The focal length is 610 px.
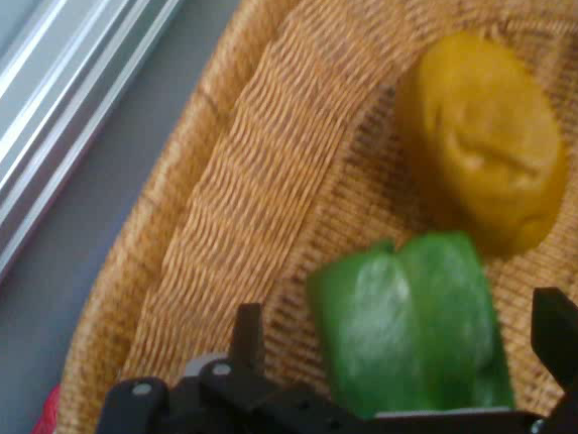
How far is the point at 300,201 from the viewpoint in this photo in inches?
10.62

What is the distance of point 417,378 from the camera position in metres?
0.19

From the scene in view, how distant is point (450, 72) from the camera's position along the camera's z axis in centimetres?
23.7

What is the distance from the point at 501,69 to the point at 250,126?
102 millimetres

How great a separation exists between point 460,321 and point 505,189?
0.06 m

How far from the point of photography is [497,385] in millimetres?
190

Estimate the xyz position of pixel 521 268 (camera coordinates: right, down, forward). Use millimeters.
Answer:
(99, 22, 264)

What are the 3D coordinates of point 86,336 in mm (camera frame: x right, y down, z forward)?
(-74, 44, 225)

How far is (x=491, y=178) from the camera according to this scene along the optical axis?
0.741ft

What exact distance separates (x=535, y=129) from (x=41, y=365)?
0.879ft

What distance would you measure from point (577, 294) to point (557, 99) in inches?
3.42

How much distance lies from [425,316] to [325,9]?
0.476 ft

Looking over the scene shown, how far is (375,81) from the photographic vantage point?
28.0cm

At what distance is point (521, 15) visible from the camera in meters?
0.28

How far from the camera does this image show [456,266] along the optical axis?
0.663 ft

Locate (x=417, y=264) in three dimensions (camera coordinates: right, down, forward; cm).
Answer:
(4.3, 1.6, 20.5)

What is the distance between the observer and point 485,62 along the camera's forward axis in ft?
0.78

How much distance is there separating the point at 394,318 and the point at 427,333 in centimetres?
1.1
